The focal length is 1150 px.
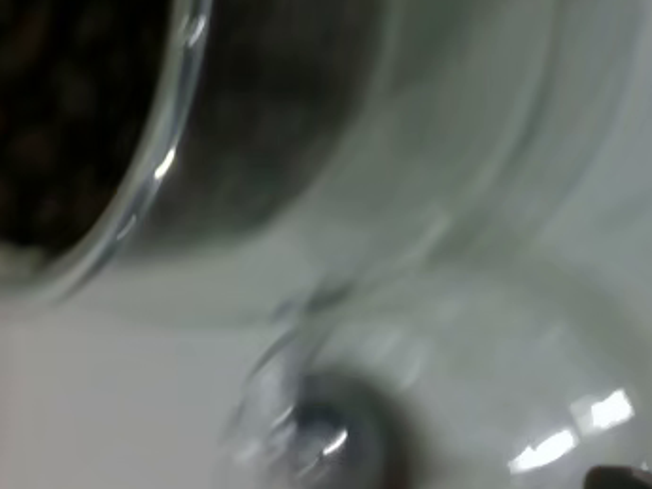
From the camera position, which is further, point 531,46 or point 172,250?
point 531,46

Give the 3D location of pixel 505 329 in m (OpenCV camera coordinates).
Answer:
(0.030, 0.014, 0.191)

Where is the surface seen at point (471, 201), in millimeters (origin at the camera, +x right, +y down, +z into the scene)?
(25, -7, 193)

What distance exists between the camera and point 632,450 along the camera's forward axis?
17.5 centimetres

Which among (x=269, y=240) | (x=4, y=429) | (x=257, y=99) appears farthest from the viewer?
(x=4, y=429)

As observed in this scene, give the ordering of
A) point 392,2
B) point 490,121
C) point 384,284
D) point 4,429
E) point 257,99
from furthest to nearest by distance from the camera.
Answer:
point 4,429, point 384,284, point 490,121, point 392,2, point 257,99

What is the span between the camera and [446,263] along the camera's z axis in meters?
0.20

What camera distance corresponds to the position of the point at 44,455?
0.29m

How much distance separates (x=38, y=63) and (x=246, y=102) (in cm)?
3.6

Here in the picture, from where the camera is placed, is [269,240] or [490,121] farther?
[269,240]

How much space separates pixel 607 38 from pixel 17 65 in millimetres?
87

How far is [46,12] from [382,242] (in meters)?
0.07

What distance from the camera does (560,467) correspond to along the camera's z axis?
184 mm

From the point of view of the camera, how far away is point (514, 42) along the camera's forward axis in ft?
0.59

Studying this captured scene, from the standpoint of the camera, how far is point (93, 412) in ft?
0.91

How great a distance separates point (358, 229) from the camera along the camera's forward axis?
0.687 feet

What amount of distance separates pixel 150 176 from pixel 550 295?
0.255ft

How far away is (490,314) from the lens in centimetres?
19.3

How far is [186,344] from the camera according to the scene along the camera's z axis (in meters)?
0.25

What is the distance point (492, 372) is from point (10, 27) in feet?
0.31

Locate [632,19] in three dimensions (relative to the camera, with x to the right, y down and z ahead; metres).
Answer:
(0.047, -0.034, 0.173)

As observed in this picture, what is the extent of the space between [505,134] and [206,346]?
9.1cm
